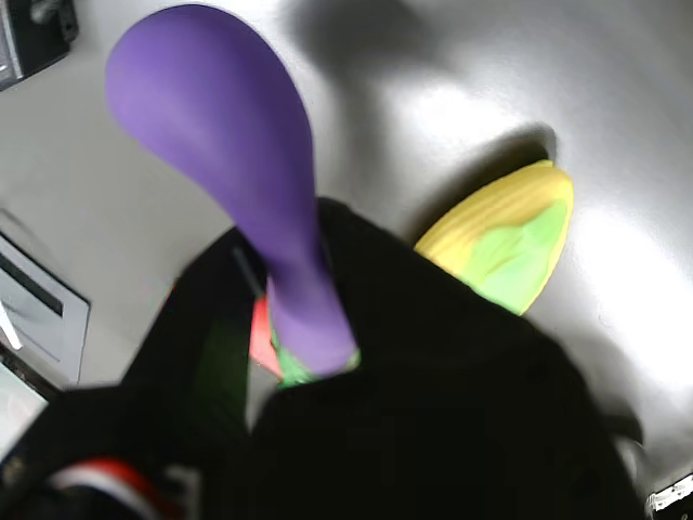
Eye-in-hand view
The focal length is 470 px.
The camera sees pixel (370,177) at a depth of 19 cm.
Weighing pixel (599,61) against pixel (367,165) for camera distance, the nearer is pixel (599,61).
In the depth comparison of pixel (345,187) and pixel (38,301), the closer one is pixel (345,187).
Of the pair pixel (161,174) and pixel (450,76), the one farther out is pixel (161,174).
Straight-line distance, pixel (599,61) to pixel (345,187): 12 cm.
